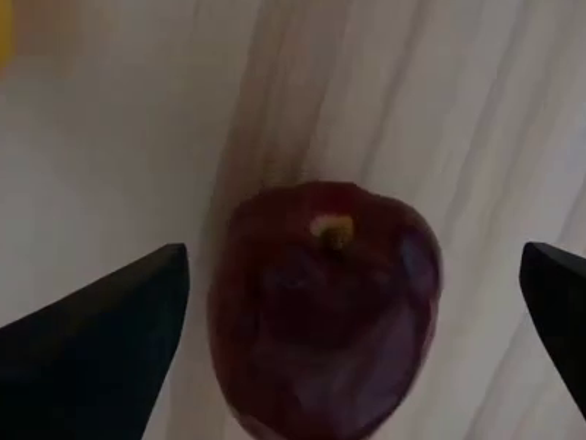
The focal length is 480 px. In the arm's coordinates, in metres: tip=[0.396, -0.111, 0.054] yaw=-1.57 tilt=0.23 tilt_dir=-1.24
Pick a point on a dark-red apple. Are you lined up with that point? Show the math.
Dark-red apple: pixel (325, 303)
Where the gripper would land: (343, 236)
Gap right in the image ≈ -0.007 m
Gap up in the image ≈ -0.014 m
Image right, in the arm's axes = (cos(yaw), sin(yaw)) = (cos(-1.57), sin(-1.57)) = (0.001, -1.000)
Image up, in the arm's axes = (-sin(yaw), cos(yaw)) = (1.000, 0.001)
Move = gap right · image right + gap up · image up = -0.007 · (0.001, -1.000) + (-0.014) · (1.000, 0.001) = (-0.014, 0.007) m
Target = tip + move = (0.396, -0.111) + (-0.014, 0.007) = (0.382, -0.104) m
Distance to move = √((-0.014)² + 0.007²) = 0.016 m
Lined up (within 0.02 m)? 0.016 < 0.02, so yes
